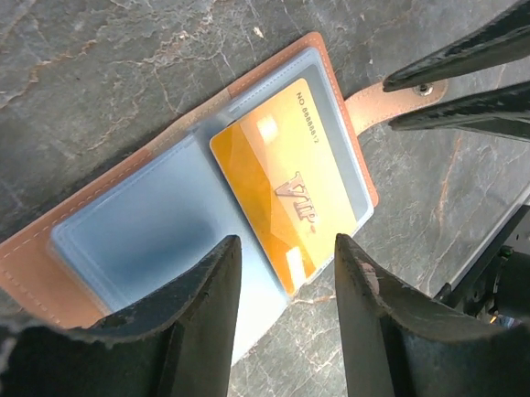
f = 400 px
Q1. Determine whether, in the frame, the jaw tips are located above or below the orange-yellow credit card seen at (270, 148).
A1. Below.

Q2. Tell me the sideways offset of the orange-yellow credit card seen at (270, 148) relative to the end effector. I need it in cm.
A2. 0.7 cm left.

